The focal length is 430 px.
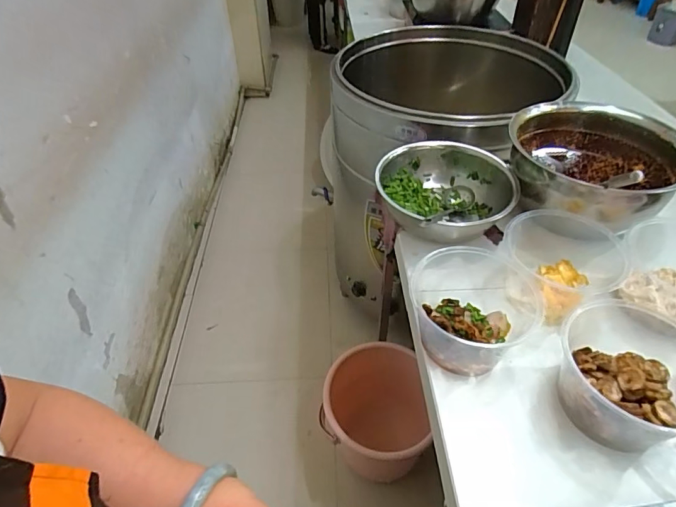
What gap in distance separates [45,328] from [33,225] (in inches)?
7.98

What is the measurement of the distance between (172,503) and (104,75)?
45.49 inches

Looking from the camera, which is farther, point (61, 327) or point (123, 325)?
point (123, 325)

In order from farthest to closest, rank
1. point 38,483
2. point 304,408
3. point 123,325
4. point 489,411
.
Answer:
1. point 304,408
2. point 123,325
3. point 489,411
4. point 38,483

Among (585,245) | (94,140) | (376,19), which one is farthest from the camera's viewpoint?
(376,19)

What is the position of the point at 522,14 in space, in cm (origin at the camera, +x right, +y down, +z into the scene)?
(66.0, -85.8, 147.1)

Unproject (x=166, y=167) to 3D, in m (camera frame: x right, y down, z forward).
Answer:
(-0.640, -0.326, 1.568)

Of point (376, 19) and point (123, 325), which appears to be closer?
point (123, 325)

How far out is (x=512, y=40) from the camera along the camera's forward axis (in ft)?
4.254

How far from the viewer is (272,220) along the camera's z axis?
7.093ft

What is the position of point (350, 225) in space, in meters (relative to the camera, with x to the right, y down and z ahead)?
(0.057, -0.133, 1.912)

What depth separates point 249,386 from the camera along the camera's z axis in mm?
1477

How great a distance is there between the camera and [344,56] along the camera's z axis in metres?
1.361

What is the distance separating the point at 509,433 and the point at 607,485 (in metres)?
0.110

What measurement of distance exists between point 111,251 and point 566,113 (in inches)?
45.62

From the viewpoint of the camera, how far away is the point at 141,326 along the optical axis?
4.335 feet

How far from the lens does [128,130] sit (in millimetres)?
1242

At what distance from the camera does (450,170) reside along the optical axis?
888 millimetres

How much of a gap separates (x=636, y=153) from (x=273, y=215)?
1630mm

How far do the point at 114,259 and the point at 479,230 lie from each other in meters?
0.953

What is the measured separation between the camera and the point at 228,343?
1620 millimetres

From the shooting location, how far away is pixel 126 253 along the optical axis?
1239 millimetres

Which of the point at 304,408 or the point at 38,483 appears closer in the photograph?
the point at 38,483
